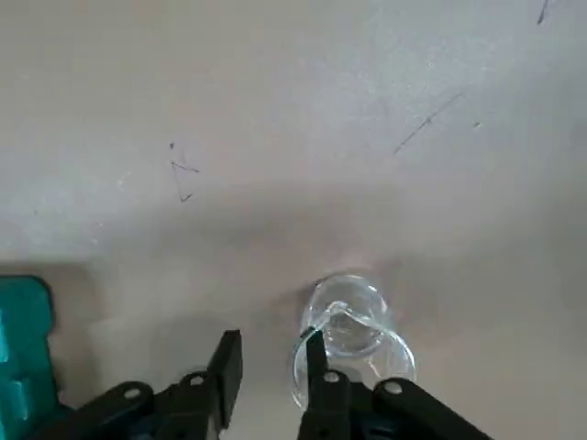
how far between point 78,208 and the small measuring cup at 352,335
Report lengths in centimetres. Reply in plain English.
Roughly 16.9 cm.
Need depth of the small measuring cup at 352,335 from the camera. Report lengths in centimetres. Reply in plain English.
Its depth is about 19.8 cm.
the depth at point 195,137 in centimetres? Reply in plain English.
Depth: 18.7 cm.
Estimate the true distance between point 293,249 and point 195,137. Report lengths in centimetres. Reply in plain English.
~7.9 cm
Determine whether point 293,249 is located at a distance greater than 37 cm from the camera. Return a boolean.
false
